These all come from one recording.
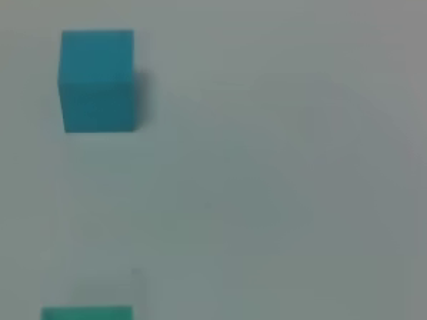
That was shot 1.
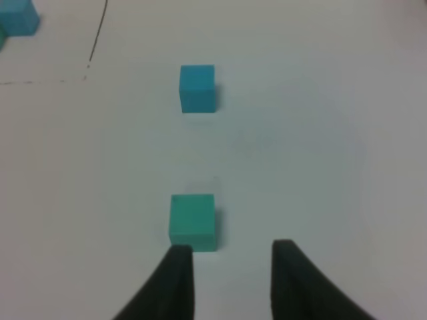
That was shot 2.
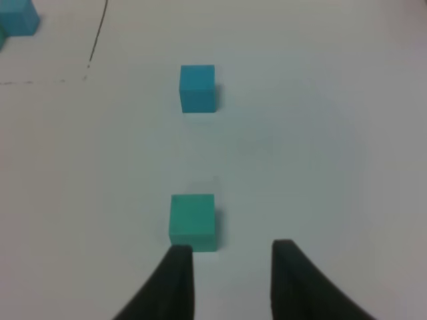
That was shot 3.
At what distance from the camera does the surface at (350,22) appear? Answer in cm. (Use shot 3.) approximately 59.4 cm
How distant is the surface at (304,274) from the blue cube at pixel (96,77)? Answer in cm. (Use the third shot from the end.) approximately 14.9 cm
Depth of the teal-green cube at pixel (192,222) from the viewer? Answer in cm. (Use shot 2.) approximately 35.2 cm
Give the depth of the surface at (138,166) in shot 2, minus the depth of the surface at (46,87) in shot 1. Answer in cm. -7.0 cm
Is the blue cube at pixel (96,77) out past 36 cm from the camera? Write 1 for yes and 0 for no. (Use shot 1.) 1
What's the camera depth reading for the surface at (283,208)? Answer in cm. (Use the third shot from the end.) approximately 45.5 cm
